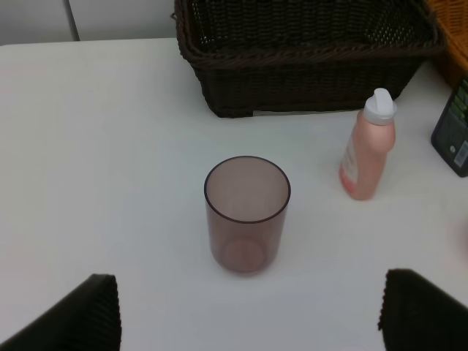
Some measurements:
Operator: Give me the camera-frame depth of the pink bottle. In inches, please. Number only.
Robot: 16.3
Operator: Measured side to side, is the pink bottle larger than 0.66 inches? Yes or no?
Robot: Yes
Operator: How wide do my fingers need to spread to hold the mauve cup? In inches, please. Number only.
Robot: 2.4
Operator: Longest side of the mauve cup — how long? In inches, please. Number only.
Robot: 4.1
